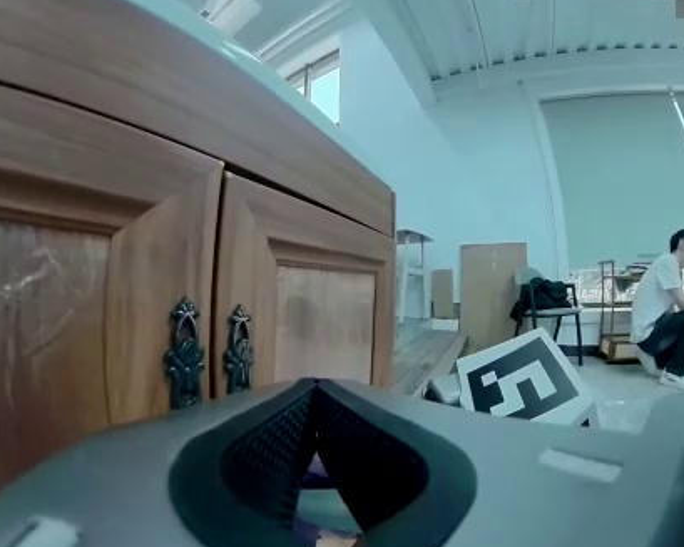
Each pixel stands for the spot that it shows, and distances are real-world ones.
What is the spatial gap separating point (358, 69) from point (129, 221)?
417.3cm

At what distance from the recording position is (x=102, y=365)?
0.084 m

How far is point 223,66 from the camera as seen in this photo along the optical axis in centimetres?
12.2

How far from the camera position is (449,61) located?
85.15 inches

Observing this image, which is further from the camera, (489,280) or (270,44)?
(270,44)

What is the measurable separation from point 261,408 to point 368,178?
0.953 feet

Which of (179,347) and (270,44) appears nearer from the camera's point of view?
(179,347)

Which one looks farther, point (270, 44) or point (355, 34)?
point (270, 44)

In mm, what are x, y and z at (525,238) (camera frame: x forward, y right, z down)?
(2197, 1799, -314)

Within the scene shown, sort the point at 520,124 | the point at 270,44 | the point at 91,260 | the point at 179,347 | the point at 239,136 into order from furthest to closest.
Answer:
the point at 270,44 → the point at 520,124 → the point at 239,136 → the point at 179,347 → the point at 91,260

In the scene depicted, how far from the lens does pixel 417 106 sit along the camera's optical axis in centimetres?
267.3

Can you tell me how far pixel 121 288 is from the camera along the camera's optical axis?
9.0 cm

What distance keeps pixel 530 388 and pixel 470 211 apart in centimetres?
274.0

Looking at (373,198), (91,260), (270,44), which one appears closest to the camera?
(91,260)

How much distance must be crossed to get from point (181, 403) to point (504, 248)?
271.4cm

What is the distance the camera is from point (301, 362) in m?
0.208

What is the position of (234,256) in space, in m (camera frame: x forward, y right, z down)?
(0.144, -0.064, -0.010)

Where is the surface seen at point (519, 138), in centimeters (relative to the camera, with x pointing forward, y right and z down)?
(214.5, 186.2, -135.0)

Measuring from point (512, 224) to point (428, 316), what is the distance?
124.2 cm

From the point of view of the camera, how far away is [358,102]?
3.061 meters

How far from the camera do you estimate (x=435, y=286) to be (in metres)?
2.580

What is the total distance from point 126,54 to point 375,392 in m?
0.198

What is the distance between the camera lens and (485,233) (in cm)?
239.0
